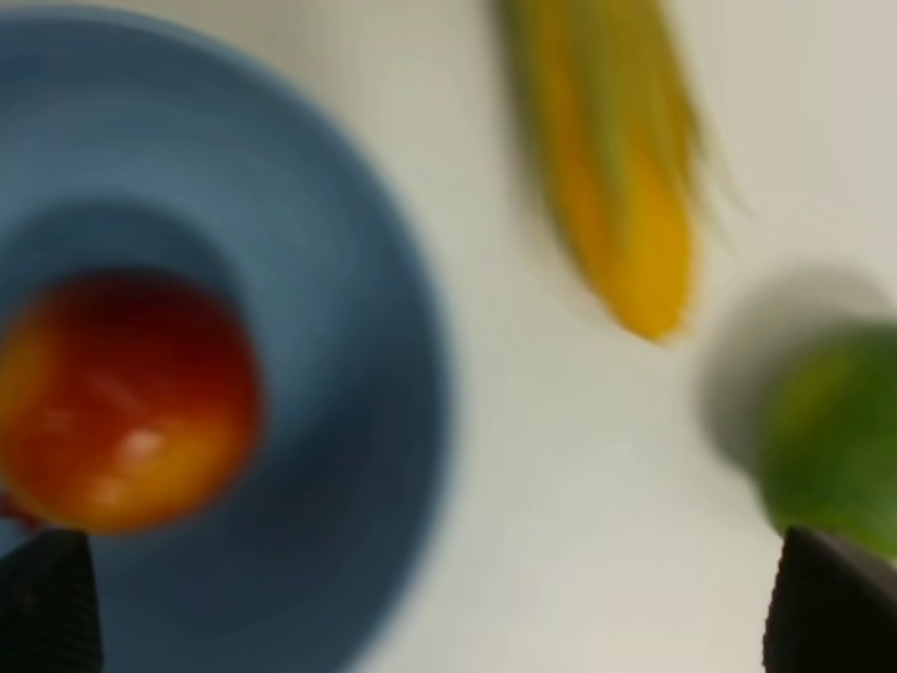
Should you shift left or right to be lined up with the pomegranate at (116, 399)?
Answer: left
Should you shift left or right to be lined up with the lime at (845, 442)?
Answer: right
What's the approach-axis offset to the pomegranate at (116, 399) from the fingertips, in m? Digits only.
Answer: 0.119
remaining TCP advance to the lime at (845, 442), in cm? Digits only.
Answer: 14.2
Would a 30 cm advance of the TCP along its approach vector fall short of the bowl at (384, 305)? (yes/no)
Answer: no
